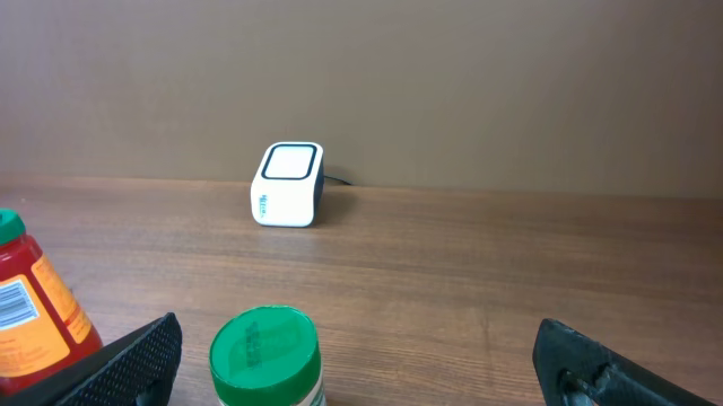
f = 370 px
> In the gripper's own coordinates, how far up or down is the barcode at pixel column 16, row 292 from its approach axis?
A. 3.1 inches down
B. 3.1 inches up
A.
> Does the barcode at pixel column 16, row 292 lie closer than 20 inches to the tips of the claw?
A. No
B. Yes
B.
